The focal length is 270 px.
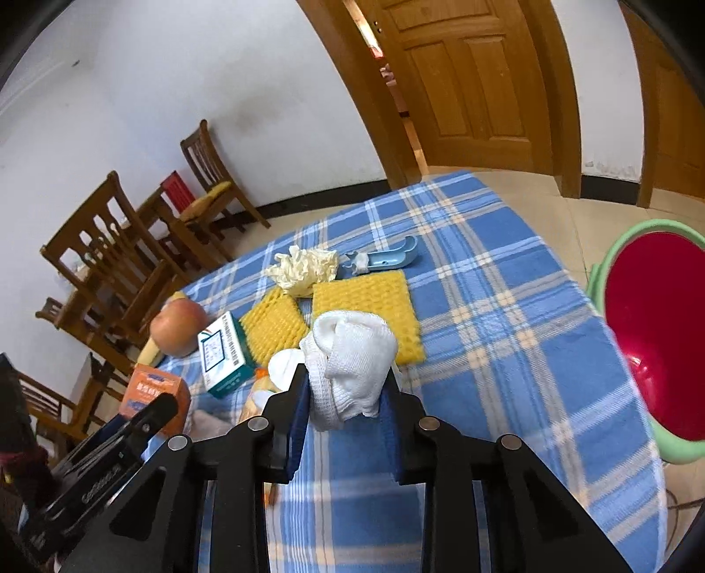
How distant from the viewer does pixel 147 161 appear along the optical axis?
5.843 feet

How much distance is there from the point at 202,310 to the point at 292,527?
0.858 ft

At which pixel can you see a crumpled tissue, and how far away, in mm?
(304,268), 249 mm

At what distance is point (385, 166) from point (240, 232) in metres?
1.335

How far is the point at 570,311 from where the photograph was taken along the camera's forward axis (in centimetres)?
14.7

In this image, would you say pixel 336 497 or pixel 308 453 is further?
pixel 308 453

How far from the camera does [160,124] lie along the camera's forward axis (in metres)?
1.387

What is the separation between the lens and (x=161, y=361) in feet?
1.066

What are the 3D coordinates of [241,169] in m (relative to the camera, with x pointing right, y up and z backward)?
(-0.718, 0.907, -1.613)

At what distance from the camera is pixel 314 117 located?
3.781 ft

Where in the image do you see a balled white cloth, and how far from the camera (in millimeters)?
[347, 344], 105 millimeters

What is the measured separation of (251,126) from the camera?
1.301 metres

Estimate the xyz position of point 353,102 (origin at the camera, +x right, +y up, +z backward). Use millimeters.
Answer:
(33, 918, -1017)

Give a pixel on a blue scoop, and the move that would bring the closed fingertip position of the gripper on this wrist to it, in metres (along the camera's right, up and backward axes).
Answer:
(387,260), offset (0.036, 0.074, -0.120)

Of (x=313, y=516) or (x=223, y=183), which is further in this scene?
(x=223, y=183)

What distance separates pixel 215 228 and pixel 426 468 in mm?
2351

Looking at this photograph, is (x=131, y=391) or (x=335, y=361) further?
(x=131, y=391)

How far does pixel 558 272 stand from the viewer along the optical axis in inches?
6.67

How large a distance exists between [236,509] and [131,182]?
344.8 cm

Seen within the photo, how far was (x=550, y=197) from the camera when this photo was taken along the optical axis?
94.3 cm
